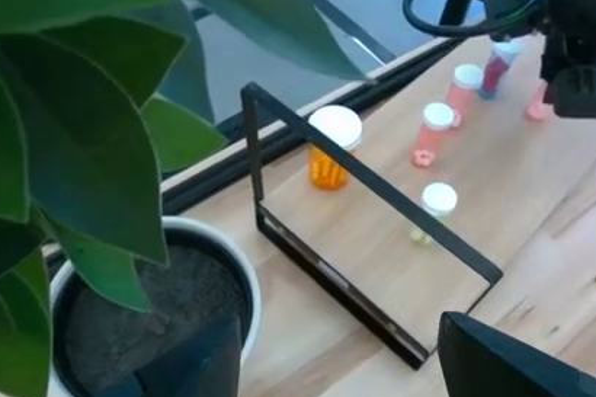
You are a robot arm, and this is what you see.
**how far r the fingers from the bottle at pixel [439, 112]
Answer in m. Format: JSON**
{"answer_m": 0.347}

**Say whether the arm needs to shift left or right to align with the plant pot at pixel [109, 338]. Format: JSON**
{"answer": "left"}

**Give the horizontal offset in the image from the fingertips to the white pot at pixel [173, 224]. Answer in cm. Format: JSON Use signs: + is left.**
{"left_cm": 9.3}

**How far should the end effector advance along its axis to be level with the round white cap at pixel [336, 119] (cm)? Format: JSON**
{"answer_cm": 31.0}

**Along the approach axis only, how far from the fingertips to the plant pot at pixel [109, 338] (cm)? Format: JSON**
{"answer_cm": 16.2}

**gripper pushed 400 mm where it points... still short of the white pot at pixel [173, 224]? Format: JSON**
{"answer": false}

